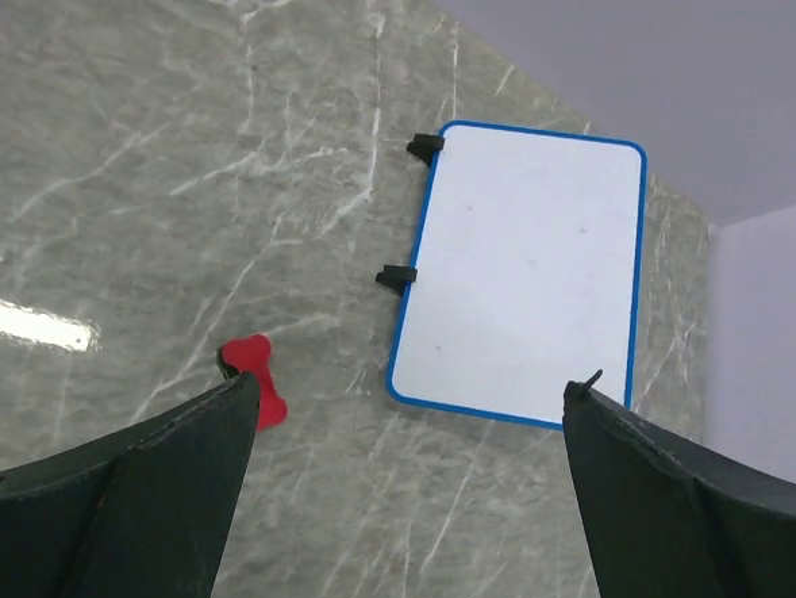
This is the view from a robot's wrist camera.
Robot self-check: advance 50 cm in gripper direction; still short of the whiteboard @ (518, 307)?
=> No
